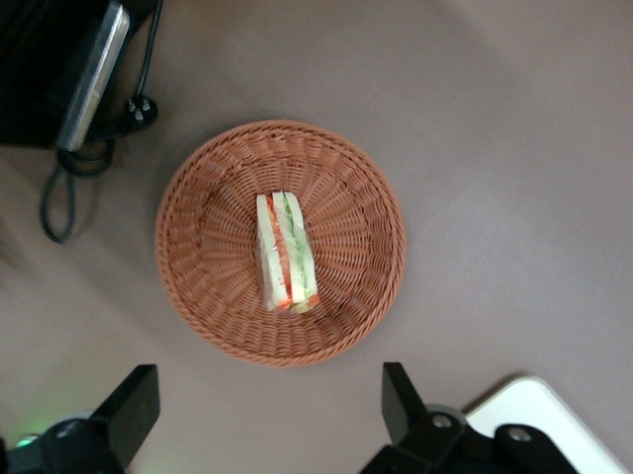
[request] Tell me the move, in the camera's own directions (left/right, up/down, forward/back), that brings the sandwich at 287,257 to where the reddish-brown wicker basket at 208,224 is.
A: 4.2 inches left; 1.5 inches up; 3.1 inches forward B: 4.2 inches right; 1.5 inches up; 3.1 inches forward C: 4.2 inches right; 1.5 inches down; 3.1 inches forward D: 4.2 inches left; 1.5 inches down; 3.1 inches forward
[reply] A
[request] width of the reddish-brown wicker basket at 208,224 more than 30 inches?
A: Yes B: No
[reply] B
